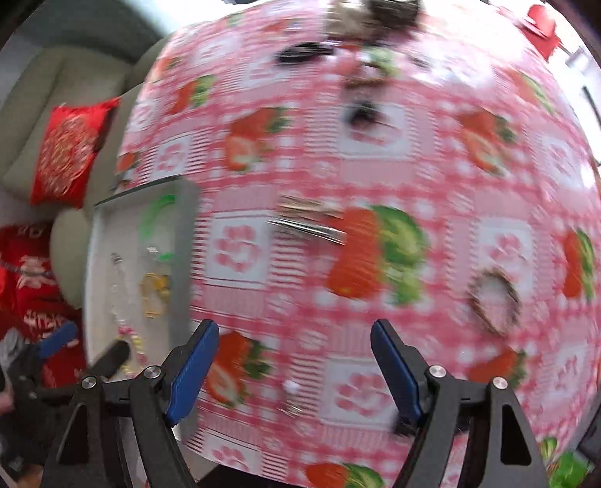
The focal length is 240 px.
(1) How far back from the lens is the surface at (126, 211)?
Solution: 11.0 inches.
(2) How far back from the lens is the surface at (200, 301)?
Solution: 8.9 inches.
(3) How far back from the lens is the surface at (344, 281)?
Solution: 7.6 inches.
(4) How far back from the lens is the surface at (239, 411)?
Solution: 7.8 inches.
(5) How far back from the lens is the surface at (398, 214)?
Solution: 7.5 inches.
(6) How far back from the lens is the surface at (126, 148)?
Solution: 12.5 inches.
